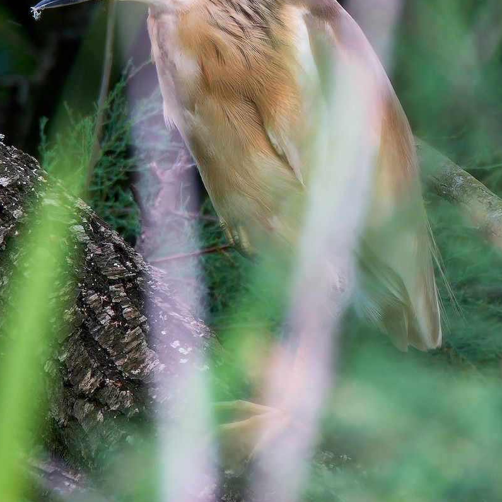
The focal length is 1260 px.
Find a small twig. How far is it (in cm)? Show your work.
Location: (103, 93)
Edges: (86, 190), (113, 0)
Span in pixels = sqrt((113 - 86)^2 + (190 - 0)^2) = 192 px
Real span: about 10.5 cm
Depth = focal length * real span / span in pixels = 1260 * 10.5 / 192 = 68.9 cm
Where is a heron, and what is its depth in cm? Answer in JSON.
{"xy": [274, 105], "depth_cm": 71.5}
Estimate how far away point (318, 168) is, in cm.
70.6
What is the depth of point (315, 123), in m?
0.709
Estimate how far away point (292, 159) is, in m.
0.713
